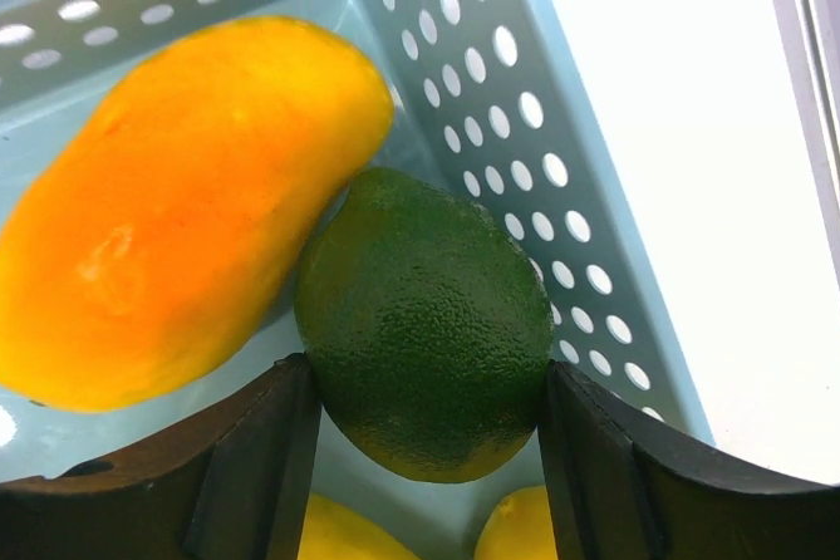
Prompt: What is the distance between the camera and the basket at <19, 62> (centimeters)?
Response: 12.7

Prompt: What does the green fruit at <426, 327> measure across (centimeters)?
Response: 6.4

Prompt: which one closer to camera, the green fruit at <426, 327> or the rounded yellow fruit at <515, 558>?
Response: green fruit

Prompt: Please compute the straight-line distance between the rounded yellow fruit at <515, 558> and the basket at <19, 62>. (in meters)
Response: 0.195

